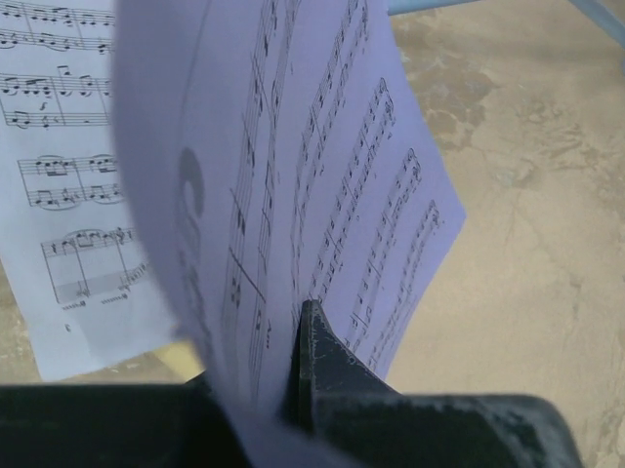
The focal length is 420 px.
Question: In this picture, how far from the camera is the white sheets at (31, 146)? (Unit: cm) Tell me briefly.
Answer: The depth of the white sheets at (31, 146) is 20.2 centimetres.

Question: Between the spot at (109, 216) and the spot at (583, 126), what's closest to the camera? Use a full sentence.
Answer: Of the spot at (109, 216) and the spot at (583, 126), the one in front from the camera's view is the spot at (109, 216).

Question: nearer the camera? the spot at (206, 272) or the spot at (492, 220)
Use a full sentence.
Answer: Comparing the spot at (206, 272) and the spot at (492, 220), the smaller distance from the camera belongs to the spot at (206, 272).

Question: I want to know how far the white sheets at (31, 146) is from the spot at (492, 220). (Unit: cm) Use a full sentence.
Answer: As the crow flies, the white sheets at (31, 146) to the spot at (492, 220) is 31.1 centimetres.

Question: What's the range from the camera to the spot at (113, 190)? (Unit: cm) Use a full sentence.
Answer: In this image, the depth of the spot at (113, 190) is roughly 21.9 centimetres.

Question: Checking: how far is the spot at (444, 110) from my camera right now? (Unit: cm) Use a full sentence.
Answer: The distance between the lens and the spot at (444, 110) is 32.8 centimetres.

Question: Give me the depth of the spot at (66, 257). (Unit: cm) Use a full sentence.
Answer: The spot at (66, 257) has a depth from the camera of 19.8 centimetres.

